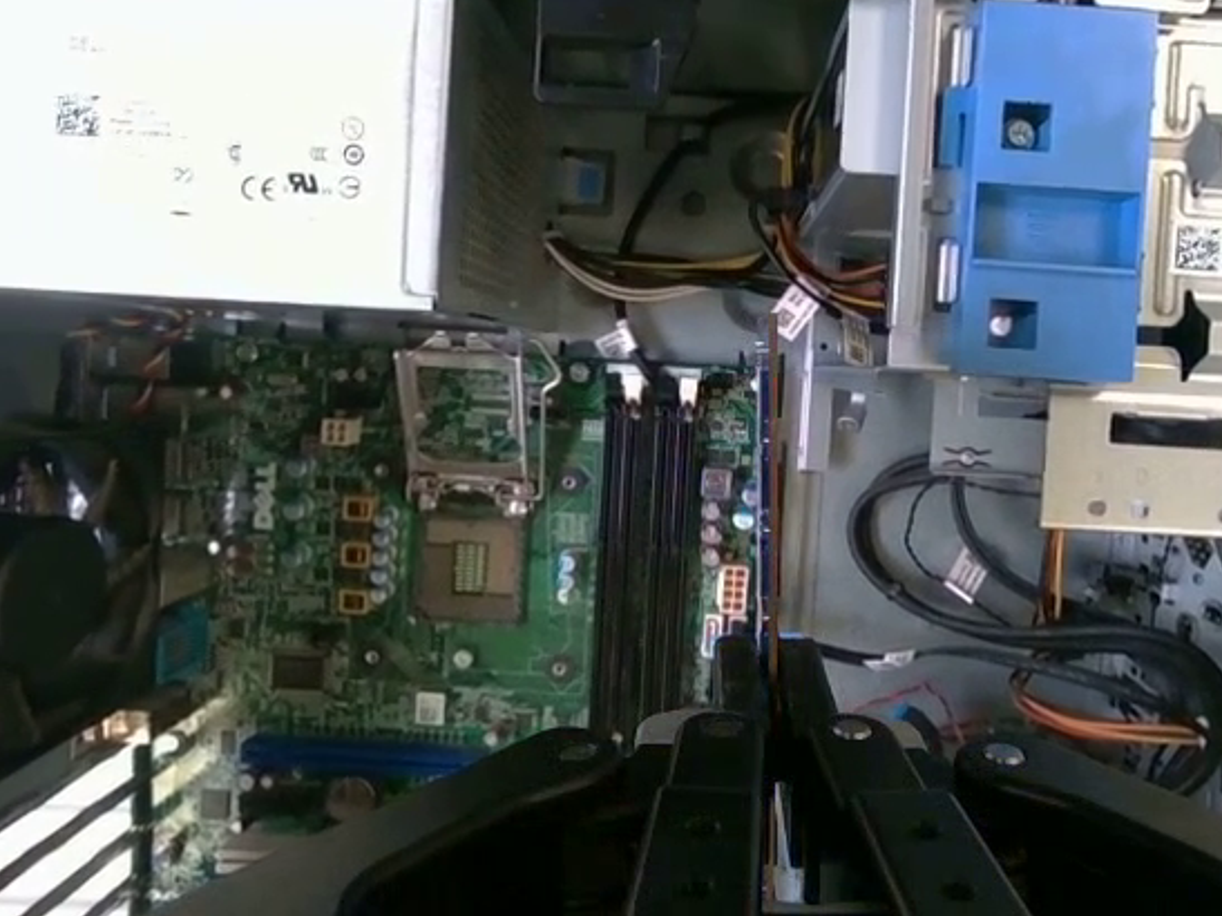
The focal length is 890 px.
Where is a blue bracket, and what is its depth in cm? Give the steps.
Position in the image: (1046, 135)
Endpoints: (1030, 375), (1053, 5)
Size in pixels = √((1053 − 1030)² + (375 − 5)²) = 371 px
Real size ≈ 8.1 cm
Depth = focal length × real size ÷ size in pixels = 890 × 8.1 ÷ 371 = 19.4 cm
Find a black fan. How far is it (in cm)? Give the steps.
Position in the image: (72, 499)
Endpoints: (74, 434), (74, 731)
Size in pixels = 731 − 434 = 297 px
Real size ≈ 9.1 cm
Depth = focal length × real size ÷ size in pixels = 890 × 9.1 ÷ 297 = 27.3 cm
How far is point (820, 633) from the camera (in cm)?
36.5
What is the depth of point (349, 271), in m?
0.205
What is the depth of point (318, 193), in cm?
20.4
